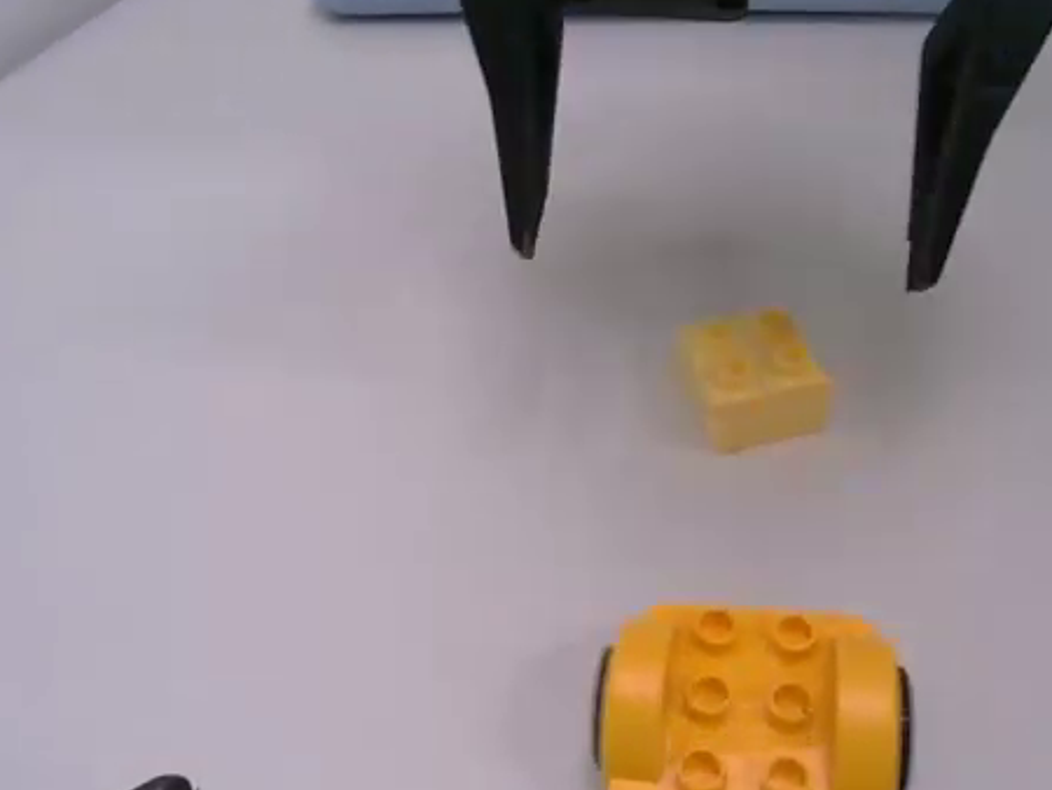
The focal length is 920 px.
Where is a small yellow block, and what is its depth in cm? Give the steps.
Location: (770, 421)
Edges: (742, 316), (772, 443)
Size in the image = √((772 - 742)² + (443 - 316)²) = 130 px
Actual size ≈ 3.8 cm
Depth = focal length × actual size / size in the image = 920 × 3.8 / 130 = 26.9 cm
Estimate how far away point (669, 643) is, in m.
0.179
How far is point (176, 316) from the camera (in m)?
0.322
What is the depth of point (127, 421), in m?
0.287
